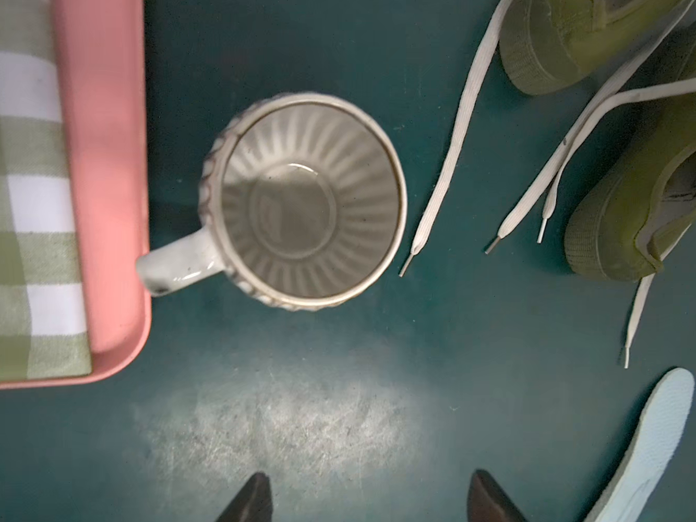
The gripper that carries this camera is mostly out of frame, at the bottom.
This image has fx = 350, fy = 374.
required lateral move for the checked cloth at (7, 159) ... left
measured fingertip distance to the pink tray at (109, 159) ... 195 mm
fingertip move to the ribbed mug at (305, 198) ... left: 38 mm, then up: 44 mm, then forward: 155 mm
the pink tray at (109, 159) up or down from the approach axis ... up
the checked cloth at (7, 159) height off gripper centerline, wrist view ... up: 70 mm
